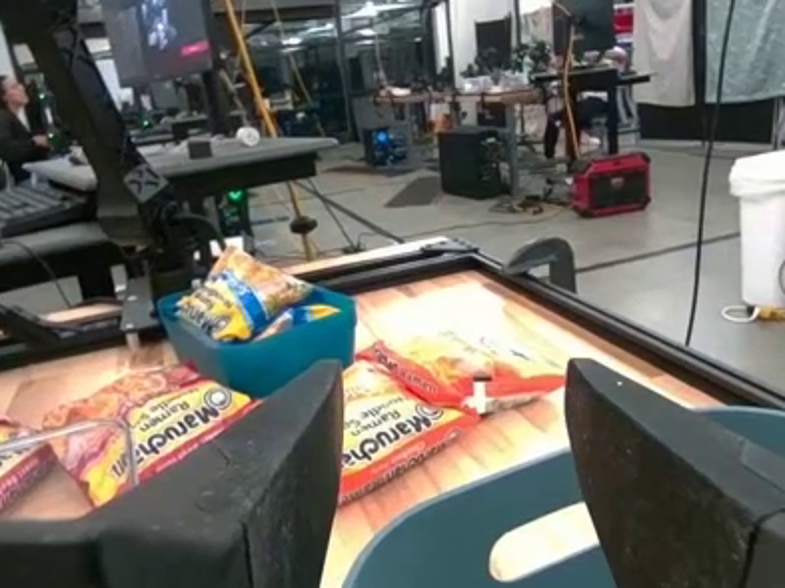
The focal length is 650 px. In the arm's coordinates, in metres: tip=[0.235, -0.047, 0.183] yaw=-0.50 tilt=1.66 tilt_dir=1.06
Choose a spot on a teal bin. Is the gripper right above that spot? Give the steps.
Teal bin: at (420, 581)
Spot straight below the gripper: below the picture
Gap right in the picture ~ -0.015 m
Gap up in the picture ~ 0.078 m
Picture right, in the arm's axes = (cos(yaw), sin(yaw)) = (cos(-0.50), sin(-0.50)) = (0.878, -0.479)
Picture up, in the arm's axes = (-sin(yaw), cos(yaw)) = (0.479, 0.878)
Move = gap right * picture right + gap up * picture up = -0.015 * (0.878, -0.479) + 0.078 * (0.479, 0.878) = (0.024, 0.076) m
Goal = tip + move = (0.235, -0.047) + (0.024, 0.076) = (0.259, 0.029) m
Length of the move = sqrt(0.024**2 + 0.076**2) = 0.080 m
Lined up (within 0.02 m)? 0.080 >= 0.02, so no
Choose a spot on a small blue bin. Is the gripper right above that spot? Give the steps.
Small blue bin: at (252, 367)
Spot straight below the gripper: below the picture
Gap right in the picture ~ -0.147 m
Gap up in the picture ~ 0.375 m
Picture right, in the arm's axes = (cos(yaw), sin(yaw)) = (cos(-0.50), sin(-0.50)) = (0.878, -0.479)
Picture up, in the arm's axes = (-sin(yaw), cos(yaw)) = (0.479, 0.878)
Move = gap right * picture right + gap up * picture up = -0.147 * (0.878, -0.479) + 0.375 * (0.479, 0.878) = (0.051, 0.400) m
Goal = tip + move = (0.235, -0.047) + (0.051, 0.400) = (0.286, 0.353) m
Length of the move = sqrt(0.051**2 + 0.400**2) = 0.403 m
Lined up (within 0.02 m)? 0.403 >= 0.02, so no
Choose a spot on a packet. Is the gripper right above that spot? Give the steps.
Packet: at (398, 429)
Spot straight below the gripper: below the picture
Gap right in the picture ~ -0.030 m
Gap up in the picture ~ 0.282 m
Picture right, in the arm's axes = (cos(yaw), sin(yaw)) = (cos(-0.50), sin(-0.50)) = (0.878, -0.479)
Picture up, in the arm's axes = (-sin(yaw), cos(yaw)) = (0.479, 0.878)
Move = gap right * picture right + gap up * picture up = -0.030 * (0.878, -0.479) + 0.282 * (0.479, 0.878) = (0.109, 0.262) m
Goal = tip + move = (0.235, -0.047) + (0.109, 0.262) = (0.344, 0.215) m
Length of the move = sqrt(0.109**2 + 0.262**2) = 0.284 m
Lined up (within 0.02 m)? 0.284 >= 0.02, so no
